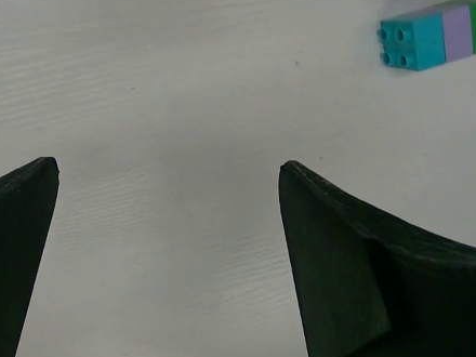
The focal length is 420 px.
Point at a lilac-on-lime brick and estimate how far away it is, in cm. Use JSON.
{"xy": [458, 35], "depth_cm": 25.4}
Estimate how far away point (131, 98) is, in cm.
25.9
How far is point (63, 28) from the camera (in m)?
0.243
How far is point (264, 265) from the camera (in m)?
0.302
